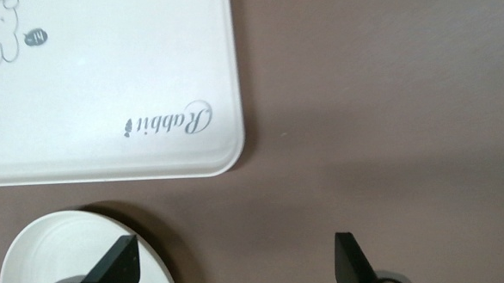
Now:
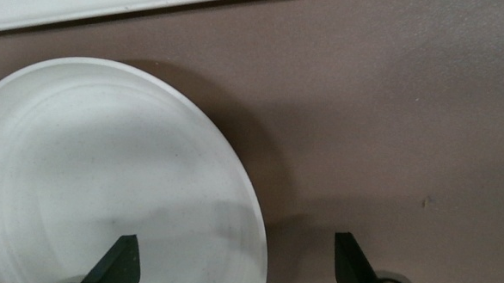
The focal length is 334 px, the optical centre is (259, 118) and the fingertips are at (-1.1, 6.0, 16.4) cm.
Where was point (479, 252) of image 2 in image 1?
out of view
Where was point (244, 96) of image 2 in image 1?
[175, 227]
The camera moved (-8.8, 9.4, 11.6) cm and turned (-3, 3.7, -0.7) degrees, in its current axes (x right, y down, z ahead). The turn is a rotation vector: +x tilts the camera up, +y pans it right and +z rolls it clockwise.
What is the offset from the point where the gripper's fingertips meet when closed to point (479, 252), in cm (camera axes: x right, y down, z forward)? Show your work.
Match in image 1: out of view, so can't triangulate
Depth ≈ 16.9 cm
Right of the camera ≈ 11.3 cm
Down from the camera ≈ 6.9 cm
From the fingertips = (right, down, depth) − fingertips = (11.3, 6.9, 16.9) − (-1.1, 6.0, 16.4) = (12.4, 0.9, 0.5) cm
Between the fingers? no
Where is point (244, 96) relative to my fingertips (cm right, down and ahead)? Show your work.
Match in image 1: (175, 227)
Lens distortion: small
Without the rotation = (175, 227) rotated by (3, -3.7, 0.7) degrees = (152, 209)
Shift in y = 209 − 96 = 113 px
Pixels from centre = 209 − 118 = 91 px
Depth = (focal length × move down − pixels from centre × move ahead) ÷ shift = (334 × 9.4 − 91 × 11.6) ÷ 113 = (3139.6 − 1055.6) ÷ 113 = 2084 ÷ 113 = 18.4 cm
Right of the camera = (x − centre x) × depth ÷ focal length = (244 − 259) × 18.4 ÷ 334 = -0.8 cm
Down from the camera = (y − centre y) × depth ÷ focal length = (96 − 118) × 18.4 ÷ 334 = -1.2 cm
From the fingertips = (right, down, depth) − fingertips = (-0.8, -1.2, 18.4) − (-1.1, 6.0, 16.4) = (0.3, -7.2, 2.0) cm
Between the fingers? no
